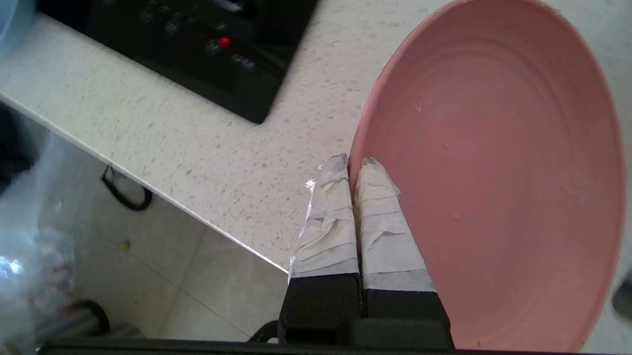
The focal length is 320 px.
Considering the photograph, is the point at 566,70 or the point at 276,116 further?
the point at 276,116

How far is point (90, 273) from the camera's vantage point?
127.5 cm

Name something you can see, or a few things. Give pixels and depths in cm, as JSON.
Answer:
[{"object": "pink plate", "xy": [493, 173], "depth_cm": 18.1}, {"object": "black hob", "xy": [197, 45], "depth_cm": 27.0}]

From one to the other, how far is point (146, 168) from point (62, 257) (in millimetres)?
1359

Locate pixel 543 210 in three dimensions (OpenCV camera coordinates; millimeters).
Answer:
(135, 17, 191)

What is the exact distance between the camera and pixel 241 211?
0.276 metres

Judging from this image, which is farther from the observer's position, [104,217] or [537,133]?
[104,217]

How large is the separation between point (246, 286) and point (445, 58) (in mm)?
1113

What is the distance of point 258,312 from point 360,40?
1076 mm

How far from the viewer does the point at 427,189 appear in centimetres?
16.6

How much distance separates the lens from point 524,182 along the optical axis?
189 mm

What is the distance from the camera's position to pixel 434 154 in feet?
0.543

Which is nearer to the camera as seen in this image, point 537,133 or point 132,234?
point 537,133

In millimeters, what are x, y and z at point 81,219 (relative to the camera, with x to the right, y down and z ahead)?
(-942, 151, 1290)

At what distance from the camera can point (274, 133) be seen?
0.264m

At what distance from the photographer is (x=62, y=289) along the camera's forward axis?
127.8 centimetres

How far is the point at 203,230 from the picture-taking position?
116.9cm

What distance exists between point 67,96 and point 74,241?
4.153ft
